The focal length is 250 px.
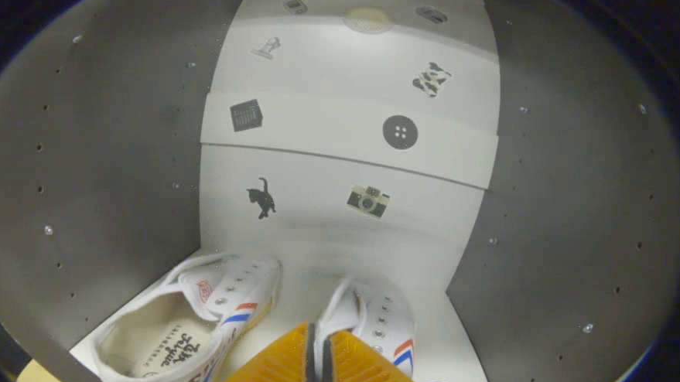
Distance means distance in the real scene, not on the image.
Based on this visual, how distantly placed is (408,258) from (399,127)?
0.545 ft

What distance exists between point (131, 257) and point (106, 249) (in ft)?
0.120

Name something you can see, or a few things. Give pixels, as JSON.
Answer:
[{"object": "open shoe cabinet", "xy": [68, 176]}]

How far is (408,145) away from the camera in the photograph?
25.6 centimetres

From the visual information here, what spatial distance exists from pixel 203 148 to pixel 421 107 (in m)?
0.250

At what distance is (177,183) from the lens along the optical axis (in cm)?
23.7

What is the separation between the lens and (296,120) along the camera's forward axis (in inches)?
10.13

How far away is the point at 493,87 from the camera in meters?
0.238

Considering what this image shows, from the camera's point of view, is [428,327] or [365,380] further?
[428,327]

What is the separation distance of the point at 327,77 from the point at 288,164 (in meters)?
0.118

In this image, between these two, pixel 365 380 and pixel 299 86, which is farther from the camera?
pixel 299 86

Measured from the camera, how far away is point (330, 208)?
0.890 feet

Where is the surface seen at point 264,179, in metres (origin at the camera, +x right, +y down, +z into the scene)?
(-0.082, -0.016, 0.270)

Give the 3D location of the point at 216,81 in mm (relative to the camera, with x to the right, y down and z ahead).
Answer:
(-140, -158, 252)

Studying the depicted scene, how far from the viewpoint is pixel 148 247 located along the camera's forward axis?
0.638ft

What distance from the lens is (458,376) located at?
5.80 inches

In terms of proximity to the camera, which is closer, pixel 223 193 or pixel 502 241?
pixel 502 241

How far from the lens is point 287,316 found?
21.1 cm
